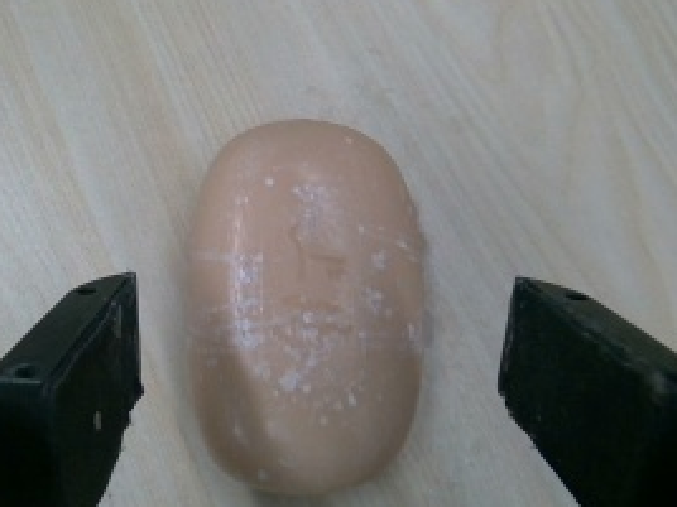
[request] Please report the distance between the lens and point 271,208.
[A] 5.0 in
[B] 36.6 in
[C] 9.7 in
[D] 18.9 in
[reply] A
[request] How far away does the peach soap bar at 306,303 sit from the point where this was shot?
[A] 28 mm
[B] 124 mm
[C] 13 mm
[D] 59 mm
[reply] B
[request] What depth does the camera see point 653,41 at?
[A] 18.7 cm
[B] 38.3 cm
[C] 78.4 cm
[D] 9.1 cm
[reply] A
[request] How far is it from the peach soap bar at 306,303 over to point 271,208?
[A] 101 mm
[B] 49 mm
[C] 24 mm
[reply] C
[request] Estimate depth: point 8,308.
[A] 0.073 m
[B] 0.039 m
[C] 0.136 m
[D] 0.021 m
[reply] C
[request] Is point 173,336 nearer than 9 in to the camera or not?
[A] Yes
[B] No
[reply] A
